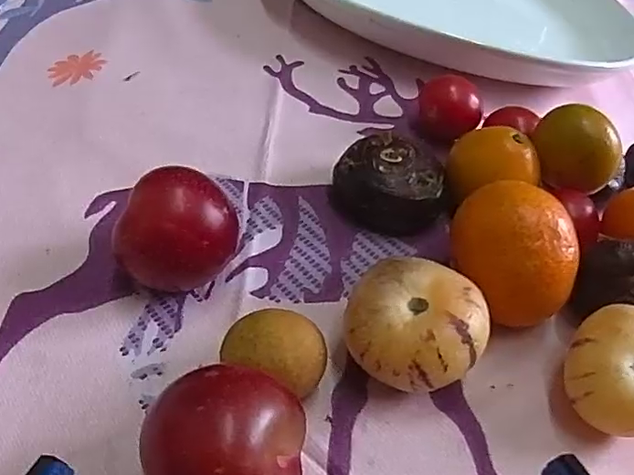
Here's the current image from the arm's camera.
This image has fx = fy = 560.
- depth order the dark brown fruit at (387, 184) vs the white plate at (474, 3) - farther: the white plate
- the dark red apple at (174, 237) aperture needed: 3.5 centimetres
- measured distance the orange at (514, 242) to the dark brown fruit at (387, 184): 5.5 centimetres
